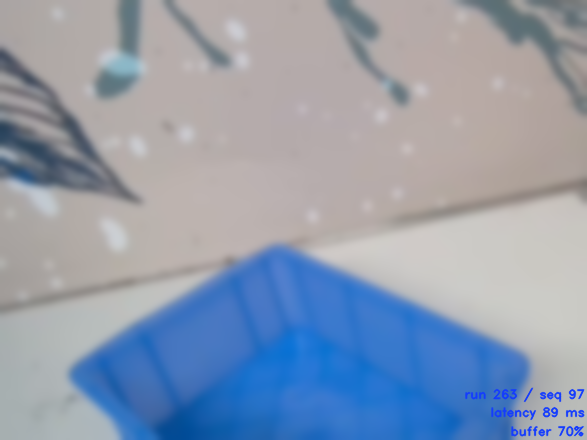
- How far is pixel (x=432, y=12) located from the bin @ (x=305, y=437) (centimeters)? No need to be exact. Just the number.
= 32
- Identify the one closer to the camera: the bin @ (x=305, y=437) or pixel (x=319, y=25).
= bin @ (x=305, y=437)
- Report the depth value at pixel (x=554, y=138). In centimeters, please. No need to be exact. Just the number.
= 48
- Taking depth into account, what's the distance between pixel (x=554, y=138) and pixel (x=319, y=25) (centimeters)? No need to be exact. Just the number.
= 23
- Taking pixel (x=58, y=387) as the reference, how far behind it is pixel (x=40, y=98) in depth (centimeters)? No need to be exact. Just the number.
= 9
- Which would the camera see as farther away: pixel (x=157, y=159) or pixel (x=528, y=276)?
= pixel (x=157, y=159)
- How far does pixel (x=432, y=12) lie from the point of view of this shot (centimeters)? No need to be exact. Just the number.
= 45
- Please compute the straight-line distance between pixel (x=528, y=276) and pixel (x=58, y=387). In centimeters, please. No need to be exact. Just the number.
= 32
